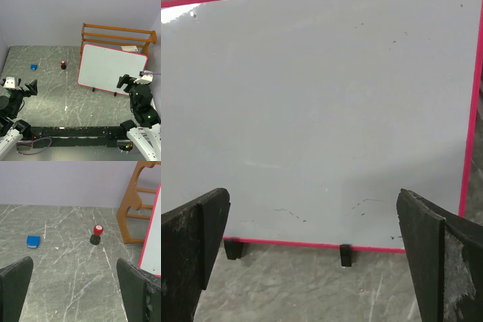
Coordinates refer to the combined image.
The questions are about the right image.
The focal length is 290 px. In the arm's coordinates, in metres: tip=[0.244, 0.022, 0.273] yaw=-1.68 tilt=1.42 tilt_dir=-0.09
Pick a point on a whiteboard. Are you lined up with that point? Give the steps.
Whiteboard: at (289, 114)
Where the gripper would land if it went straight down: (356, 281)
Error right in the picture: about -0.050 m
Error up in the picture: about 0.144 m
Picture right, in the arm's axes = (cos(yaw), sin(yaw)) = (cos(-1.68), sin(-1.68)) = (-0.109, -0.994)
Picture up, in the arm's axes = (-sin(yaw), cos(yaw)) = (0.994, -0.109)
Move = error right * picture right + error up * picture up = -0.050 * (-0.109, -0.994) + 0.144 * (0.994, -0.109) = (0.149, 0.034) m
New position = tip + move = (0.244, 0.022) + (0.149, 0.034) = (0.393, 0.056) m
Length of the move = sqrt(0.149^2 + 0.034^2) = 0.153 m
Lined up (within 0.02 m)? 0.153 >= 0.02, so no
